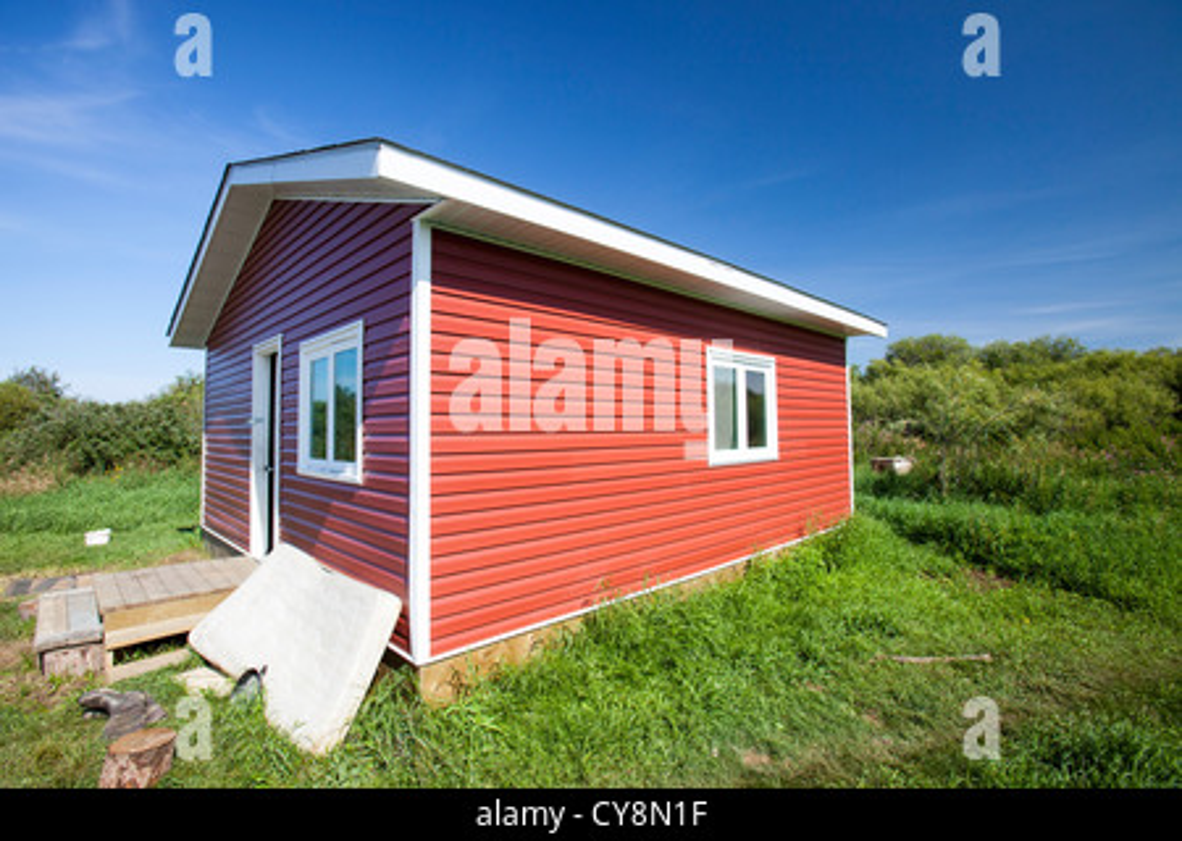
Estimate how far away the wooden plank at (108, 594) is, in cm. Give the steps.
Edge pixels: (104, 573), (113, 610)
Real size ~ 31.4 cm
Size in the image = sqrt((113 - 104)**2 + (610 - 573)**2) = 38 px
Focal length ~ 500 px
Distance from the camera = focal length * real size / size in the image = 500 * 31.4 / 38 = 413.2 cm
